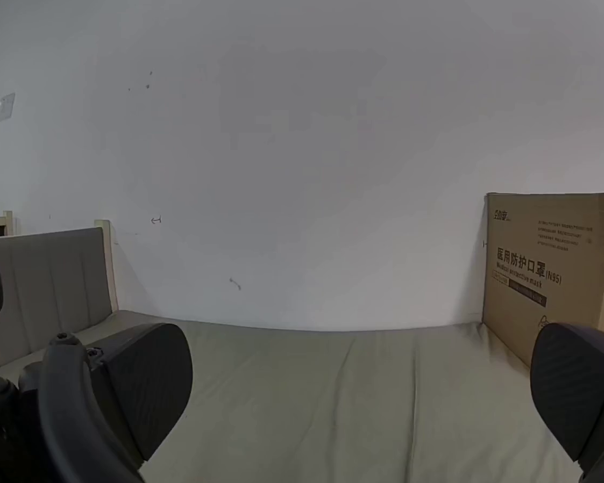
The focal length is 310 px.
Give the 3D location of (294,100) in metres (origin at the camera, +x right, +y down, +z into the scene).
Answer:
(-0.038, -0.492, 0.997)

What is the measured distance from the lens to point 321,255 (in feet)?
3.499

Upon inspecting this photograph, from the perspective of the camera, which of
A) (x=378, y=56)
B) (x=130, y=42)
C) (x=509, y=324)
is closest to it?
(x=509, y=324)

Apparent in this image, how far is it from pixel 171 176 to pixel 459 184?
107.3 cm

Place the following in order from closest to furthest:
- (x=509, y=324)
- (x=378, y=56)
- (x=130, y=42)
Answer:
(x=509, y=324), (x=378, y=56), (x=130, y=42)

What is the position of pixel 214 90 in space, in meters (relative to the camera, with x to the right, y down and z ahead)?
(-0.350, -0.547, 1.032)

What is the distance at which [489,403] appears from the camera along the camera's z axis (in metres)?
0.561

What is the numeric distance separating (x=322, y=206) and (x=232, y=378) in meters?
0.619

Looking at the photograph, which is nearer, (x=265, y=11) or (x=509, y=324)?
(x=509, y=324)

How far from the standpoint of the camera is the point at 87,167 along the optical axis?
116.2cm

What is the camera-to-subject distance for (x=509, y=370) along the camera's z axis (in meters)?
0.663

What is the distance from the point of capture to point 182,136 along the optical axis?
1075mm

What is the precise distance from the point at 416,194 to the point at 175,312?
1.038 m

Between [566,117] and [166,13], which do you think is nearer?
[566,117]

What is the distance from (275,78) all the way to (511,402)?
48.09 inches

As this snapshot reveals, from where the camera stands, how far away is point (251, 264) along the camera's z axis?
1.107 meters

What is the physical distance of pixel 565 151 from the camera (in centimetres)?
86.8

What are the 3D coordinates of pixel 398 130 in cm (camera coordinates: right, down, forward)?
(32.8, -37.9, 96.4)

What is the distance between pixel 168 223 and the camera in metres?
1.133

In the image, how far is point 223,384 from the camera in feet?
2.454

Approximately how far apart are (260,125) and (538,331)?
3.597 ft

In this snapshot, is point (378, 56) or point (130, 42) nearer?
point (378, 56)

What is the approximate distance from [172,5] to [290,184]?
986 mm
